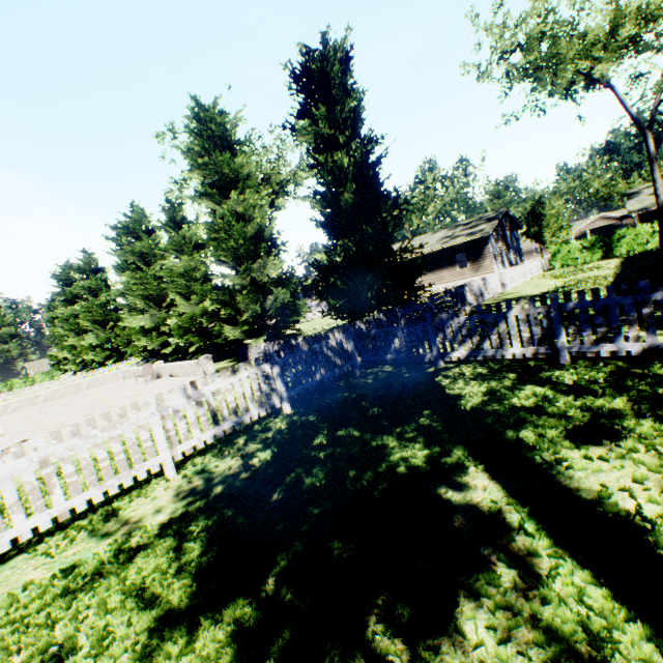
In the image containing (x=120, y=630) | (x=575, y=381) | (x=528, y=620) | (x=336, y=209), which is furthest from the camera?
(x=336, y=209)

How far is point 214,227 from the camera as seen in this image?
16.0 m

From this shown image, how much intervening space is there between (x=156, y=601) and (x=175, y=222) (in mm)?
21524

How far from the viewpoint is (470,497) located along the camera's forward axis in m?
3.38

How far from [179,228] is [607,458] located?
23028 mm

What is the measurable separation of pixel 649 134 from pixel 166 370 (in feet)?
108

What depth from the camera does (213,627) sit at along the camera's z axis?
2.65m

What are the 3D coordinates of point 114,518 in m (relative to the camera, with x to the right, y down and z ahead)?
(-3.13, 2.70, 4.79)

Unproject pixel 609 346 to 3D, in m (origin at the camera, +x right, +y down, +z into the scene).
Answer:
(4.82, 0.26, 5.74)

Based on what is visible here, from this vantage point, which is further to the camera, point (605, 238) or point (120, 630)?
point (605, 238)

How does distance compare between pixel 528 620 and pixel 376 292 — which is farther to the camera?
pixel 376 292

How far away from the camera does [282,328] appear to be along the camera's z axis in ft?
60.8

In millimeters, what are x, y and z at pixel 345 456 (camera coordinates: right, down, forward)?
(203, 1814, 4816)

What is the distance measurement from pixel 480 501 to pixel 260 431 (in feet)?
14.8

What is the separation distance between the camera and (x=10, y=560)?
14.3 feet

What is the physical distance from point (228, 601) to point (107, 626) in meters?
1.10

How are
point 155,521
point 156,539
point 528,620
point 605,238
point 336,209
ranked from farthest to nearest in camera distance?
point 605,238 > point 336,209 > point 155,521 > point 156,539 > point 528,620

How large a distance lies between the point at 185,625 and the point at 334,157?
12.5 metres

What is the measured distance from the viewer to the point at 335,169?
12.2 metres

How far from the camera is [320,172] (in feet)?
44.6

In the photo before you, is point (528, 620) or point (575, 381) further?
point (575, 381)

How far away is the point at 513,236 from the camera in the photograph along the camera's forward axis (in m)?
34.5

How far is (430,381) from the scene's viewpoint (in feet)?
23.7
